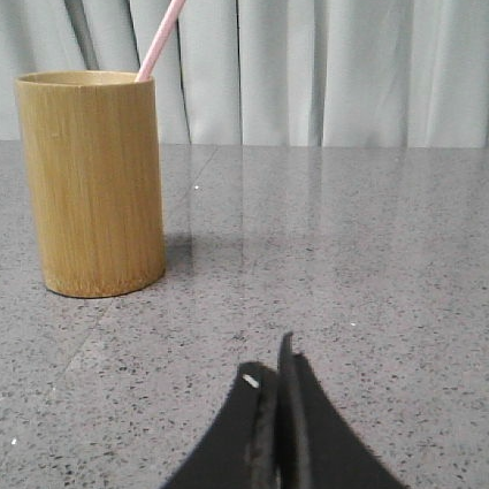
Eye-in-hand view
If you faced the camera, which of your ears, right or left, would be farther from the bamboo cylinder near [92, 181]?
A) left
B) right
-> A
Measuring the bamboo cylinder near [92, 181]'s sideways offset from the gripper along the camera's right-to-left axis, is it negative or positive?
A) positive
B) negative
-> A
